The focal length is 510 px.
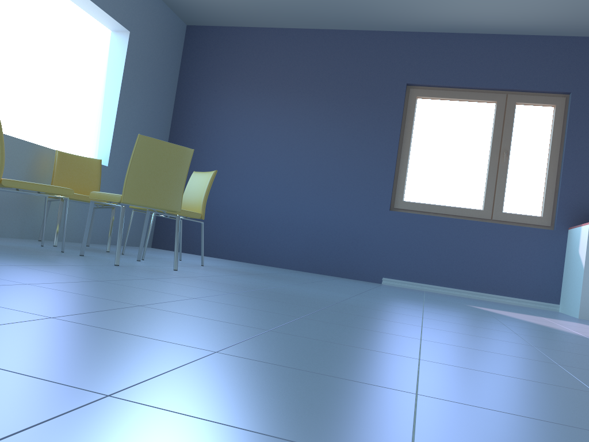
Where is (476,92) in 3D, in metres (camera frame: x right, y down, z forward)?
(1.74, -1.23, 4.88)

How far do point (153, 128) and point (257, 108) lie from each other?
110 cm

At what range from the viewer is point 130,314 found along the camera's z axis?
4.22 ft

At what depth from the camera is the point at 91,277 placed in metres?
1.96

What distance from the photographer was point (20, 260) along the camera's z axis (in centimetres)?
222

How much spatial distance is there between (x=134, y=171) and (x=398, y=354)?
1.91m

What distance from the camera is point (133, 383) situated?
0.73 meters

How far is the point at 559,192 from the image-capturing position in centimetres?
458

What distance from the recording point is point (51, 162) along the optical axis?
396 centimetres

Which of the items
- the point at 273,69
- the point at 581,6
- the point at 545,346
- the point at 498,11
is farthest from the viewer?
the point at 273,69

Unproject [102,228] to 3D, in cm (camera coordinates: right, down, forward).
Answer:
(-176, 7, 468)

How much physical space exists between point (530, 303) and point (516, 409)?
405cm

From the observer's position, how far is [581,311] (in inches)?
154

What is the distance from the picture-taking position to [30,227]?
3839mm

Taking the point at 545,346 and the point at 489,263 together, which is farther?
the point at 489,263

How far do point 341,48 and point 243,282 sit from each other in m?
3.30

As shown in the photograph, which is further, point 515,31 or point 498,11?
point 515,31

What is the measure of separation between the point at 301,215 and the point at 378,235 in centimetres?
79

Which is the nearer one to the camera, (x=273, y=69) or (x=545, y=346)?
(x=545, y=346)

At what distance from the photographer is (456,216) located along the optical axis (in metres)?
4.84

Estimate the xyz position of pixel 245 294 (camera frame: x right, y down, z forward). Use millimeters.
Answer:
(-207, 311, 2144)

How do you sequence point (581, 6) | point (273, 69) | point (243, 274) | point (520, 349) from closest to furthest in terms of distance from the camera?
point (520, 349) < point (243, 274) < point (581, 6) < point (273, 69)

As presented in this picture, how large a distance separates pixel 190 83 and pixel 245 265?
7.38 ft
